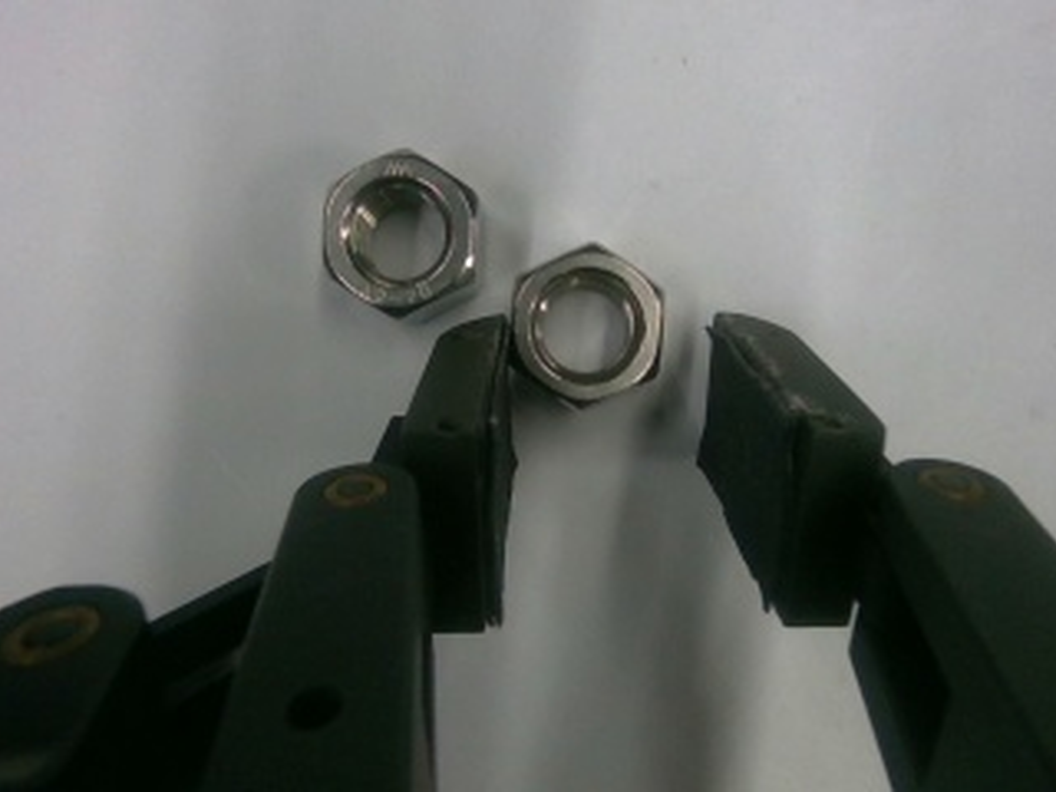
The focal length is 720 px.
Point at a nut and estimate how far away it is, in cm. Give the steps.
Pixel: (397, 183)
Edge pixels: (400, 153), (400, 315)
Span in pixels = 315 − 153 = 162 px
Actual span ≈ 2.2 cm
Depth = focal length × actual span ÷ span in pixels = 720 × 2.2 ÷ 162 = 9.8 cm
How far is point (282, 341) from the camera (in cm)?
10.8
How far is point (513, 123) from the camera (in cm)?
10.7
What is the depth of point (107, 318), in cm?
10.8
